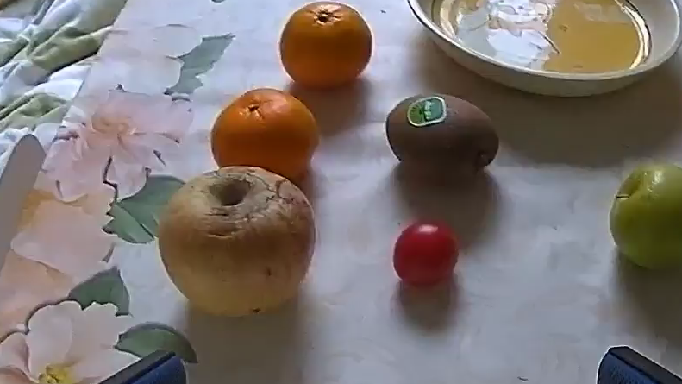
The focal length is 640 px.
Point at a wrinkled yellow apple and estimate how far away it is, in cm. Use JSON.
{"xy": [235, 241], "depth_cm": 26.1}
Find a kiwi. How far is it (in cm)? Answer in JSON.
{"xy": [441, 129], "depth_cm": 33.0}
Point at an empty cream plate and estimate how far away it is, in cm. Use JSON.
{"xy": [543, 16], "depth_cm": 44.8}
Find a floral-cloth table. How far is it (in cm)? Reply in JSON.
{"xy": [476, 383], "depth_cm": 28.3}
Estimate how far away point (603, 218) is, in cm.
34.1
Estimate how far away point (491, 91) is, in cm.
40.4
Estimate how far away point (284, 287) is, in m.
0.28
